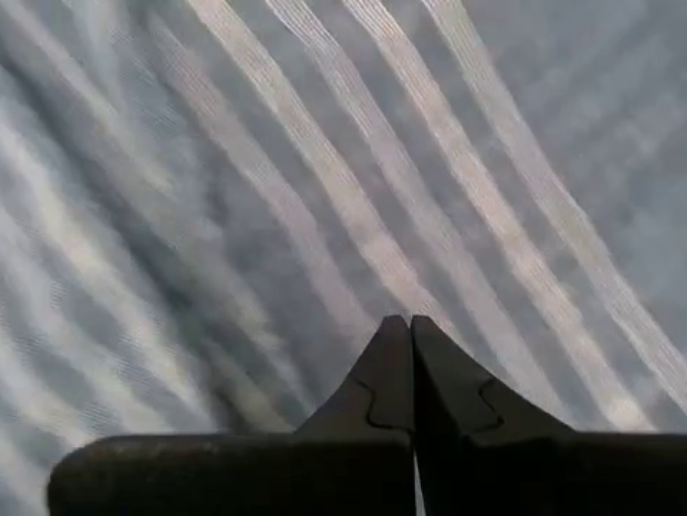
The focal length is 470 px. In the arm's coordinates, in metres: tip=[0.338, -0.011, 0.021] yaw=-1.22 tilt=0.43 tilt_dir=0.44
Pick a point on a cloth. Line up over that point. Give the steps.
Cloth: pixel (218, 178)
Spot straight below the gripper: (403, 333)
Offset right in the image ≈ -0.049 m
Offset up in the image ≈ 0.041 m
Image right, in the arm's axes = (cos(yaw), sin(yaw)) = (cos(-1.22), sin(-1.22)) = (0.344, -0.939)
Image up, in the arm's axes = (-sin(yaw), cos(yaw)) = (0.939, 0.344)
Move = offset right × image right + offset up × image up = -0.049 × (0.344, -0.939) + 0.041 × (0.939, 0.344) = (0.022, 0.060) m
Target = tip + move = (0.338, -0.011) + (0.022, 0.060) = (0.360, 0.049) m
Length of the move = √(0.022² + 0.060²) = 0.064 m
Already lined up (within 0.02 m)? 0.064 ≥ 0.02, so no
